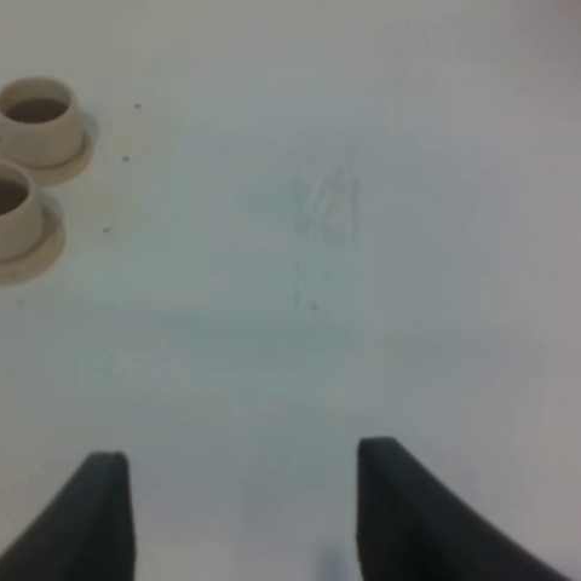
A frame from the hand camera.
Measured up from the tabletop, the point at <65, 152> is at 17 mm.
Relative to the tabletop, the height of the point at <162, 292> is 0 mm.
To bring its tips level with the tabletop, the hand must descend 255 mm.
